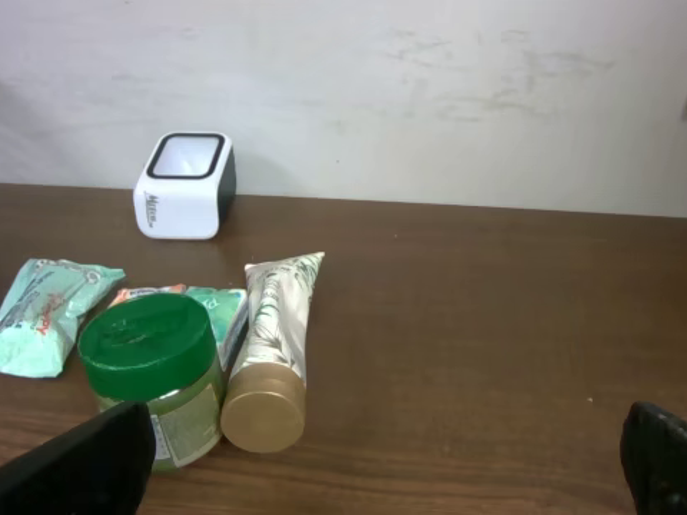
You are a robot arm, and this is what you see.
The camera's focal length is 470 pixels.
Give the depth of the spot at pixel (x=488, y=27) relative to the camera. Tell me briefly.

That's 20.1 inches.

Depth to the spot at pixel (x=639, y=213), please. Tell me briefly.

Roughly 23.2 inches.

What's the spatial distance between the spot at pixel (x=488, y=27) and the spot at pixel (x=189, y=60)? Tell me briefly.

Best guess: 14.0 inches.

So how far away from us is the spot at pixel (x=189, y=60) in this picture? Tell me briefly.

The spot at pixel (x=189, y=60) sits about 22.7 inches away.

